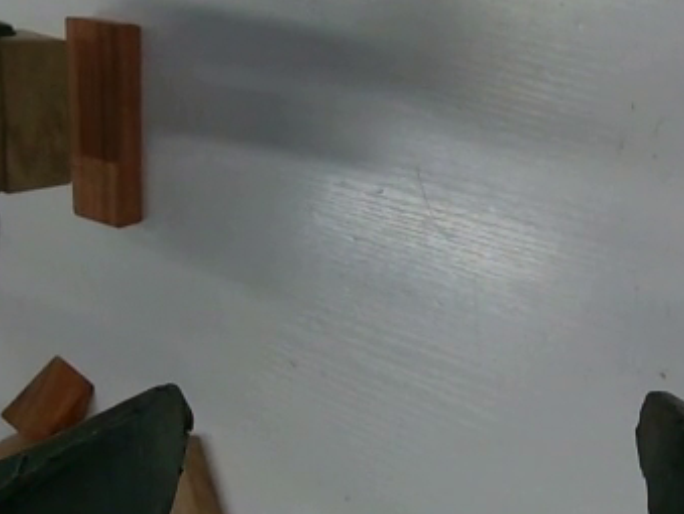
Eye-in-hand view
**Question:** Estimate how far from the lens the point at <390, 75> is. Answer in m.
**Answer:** Approximately 0.30 m.

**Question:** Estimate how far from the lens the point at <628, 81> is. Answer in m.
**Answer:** Approximately 0.26 m.

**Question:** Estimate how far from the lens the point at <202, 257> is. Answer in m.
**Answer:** Approximately 0.37 m.

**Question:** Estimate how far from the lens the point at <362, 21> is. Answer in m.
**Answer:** Approximately 0.30 m.

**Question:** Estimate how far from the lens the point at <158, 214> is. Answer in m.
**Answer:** Approximately 0.38 m.

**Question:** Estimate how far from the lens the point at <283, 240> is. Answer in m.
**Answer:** Approximately 0.35 m.

